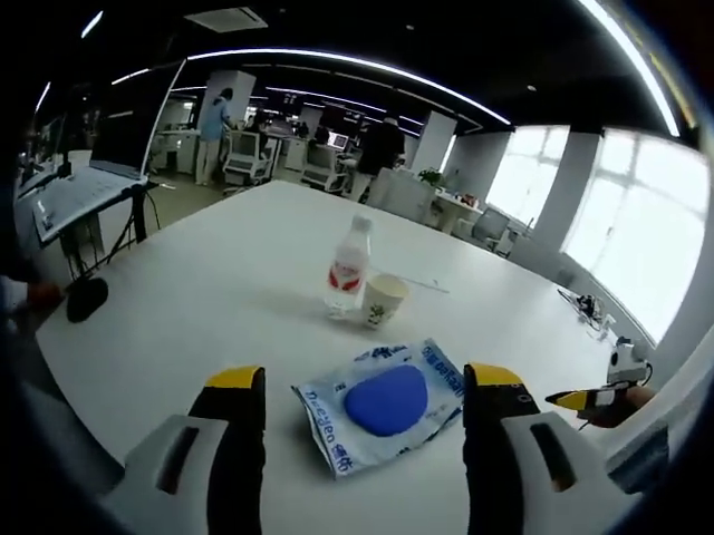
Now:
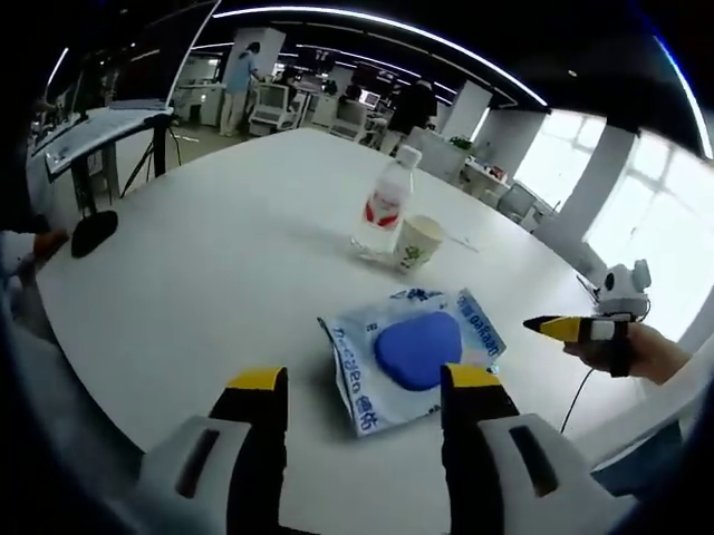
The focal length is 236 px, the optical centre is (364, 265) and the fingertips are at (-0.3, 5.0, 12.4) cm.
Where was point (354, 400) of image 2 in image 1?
[330, 448]
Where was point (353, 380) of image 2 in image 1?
[327, 433]
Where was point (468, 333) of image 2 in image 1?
[433, 380]
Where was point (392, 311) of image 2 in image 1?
[357, 372]
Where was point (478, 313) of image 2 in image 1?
[442, 360]
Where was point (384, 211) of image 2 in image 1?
[346, 277]
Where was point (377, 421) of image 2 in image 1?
[353, 464]
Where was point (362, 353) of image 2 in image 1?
[333, 411]
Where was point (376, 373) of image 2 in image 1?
[348, 426]
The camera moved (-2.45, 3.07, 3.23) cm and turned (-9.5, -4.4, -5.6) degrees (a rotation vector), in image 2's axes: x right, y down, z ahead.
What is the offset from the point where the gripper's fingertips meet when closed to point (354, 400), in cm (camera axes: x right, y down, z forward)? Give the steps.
Same point in image 1: (330, 448)
Lens distortion: too large to triangulate
Depth ≈ 15.5 cm
Right of the camera ≈ -0.7 cm
Down from the camera ≈ 10.1 cm
From the fingertips = (right, down, depth) - fingertips = (-0.7, 10.1, 15.5) - (-0.3, 5.0, 12.4) = (-0.4, 5.1, 3.1) cm
Would the fingertips close on that exact spot? no
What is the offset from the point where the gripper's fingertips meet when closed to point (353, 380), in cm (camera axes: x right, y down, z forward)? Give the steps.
Same point in image 1: (327, 433)
Lens distortion: too large to triangulate
Depth ≈ 16.4 cm
Right of the camera ≈ -0.9 cm
Down from the camera ≈ 8.8 cm
From the fingertips = (right, down, depth) - fingertips = (-0.9, 8.8, 16.4) - (-0.3, 5.0, 12.4) = (-0.6, 3.8, 4.0) cm
Would the fingertips close on that exact spot? no
